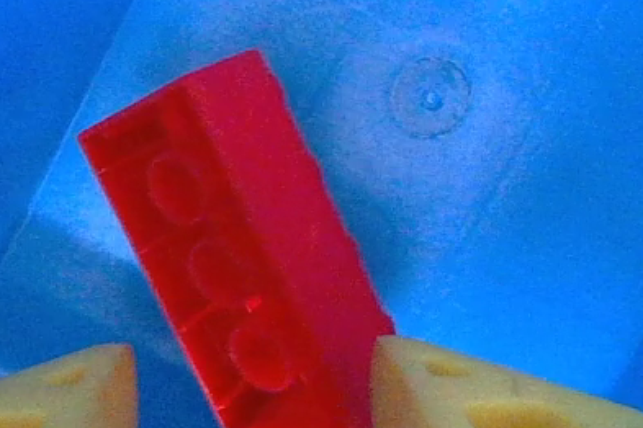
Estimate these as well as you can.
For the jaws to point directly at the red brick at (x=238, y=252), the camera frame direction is up.
